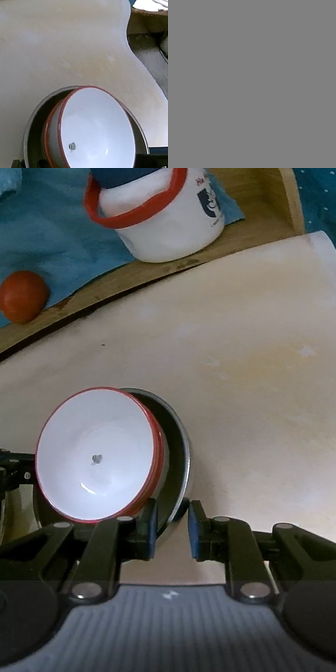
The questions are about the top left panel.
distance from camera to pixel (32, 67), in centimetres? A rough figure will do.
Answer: It's 26 centimetres away.
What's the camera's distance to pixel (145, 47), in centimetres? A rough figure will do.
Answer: It's roughly 196 centimetres from the lens.
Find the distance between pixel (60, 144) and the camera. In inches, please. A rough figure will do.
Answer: Its depth is about 5 inches.
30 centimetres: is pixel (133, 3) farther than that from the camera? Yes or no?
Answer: yes
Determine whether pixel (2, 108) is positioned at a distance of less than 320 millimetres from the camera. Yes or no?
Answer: yes
